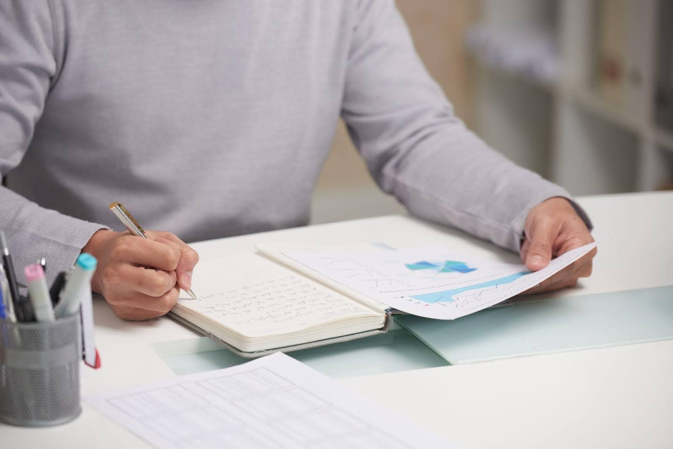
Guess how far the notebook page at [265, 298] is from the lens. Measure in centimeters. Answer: 104.0
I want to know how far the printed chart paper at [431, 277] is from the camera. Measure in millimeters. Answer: 1105
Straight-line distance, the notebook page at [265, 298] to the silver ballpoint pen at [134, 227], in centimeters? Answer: 12.1
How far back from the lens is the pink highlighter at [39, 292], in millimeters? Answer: 838
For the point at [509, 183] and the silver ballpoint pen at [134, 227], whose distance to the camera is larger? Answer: point at [509, 183]
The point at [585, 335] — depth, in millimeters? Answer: 1012
